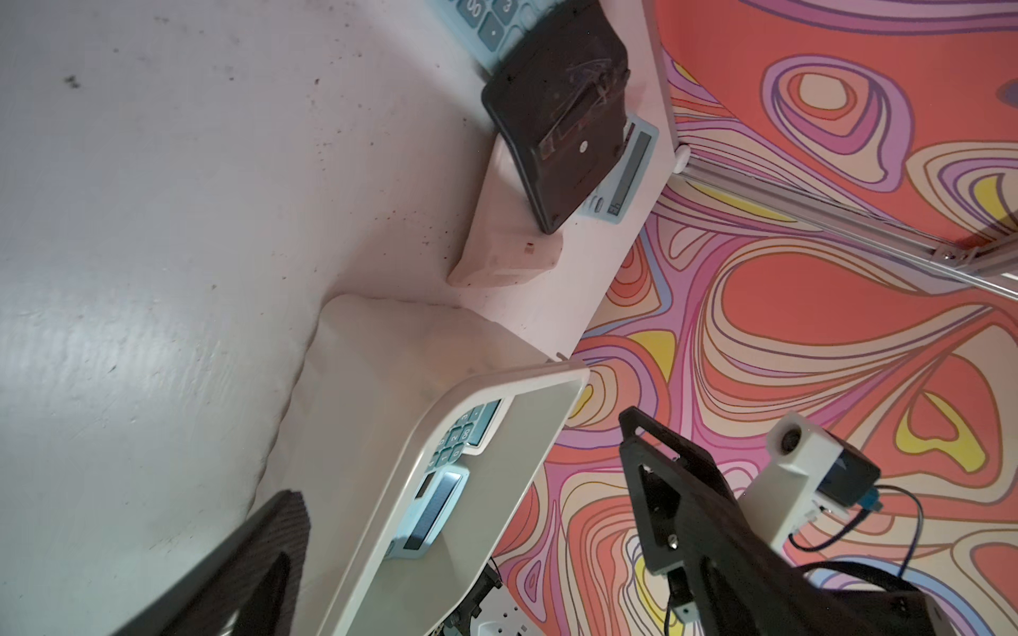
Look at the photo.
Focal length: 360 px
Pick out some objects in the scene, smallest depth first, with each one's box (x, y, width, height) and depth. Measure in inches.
white plastic bin: [252, 296, 337, 340], 7.8 in
light blue calculator: [577, 114, 82, 110], 18.3 in

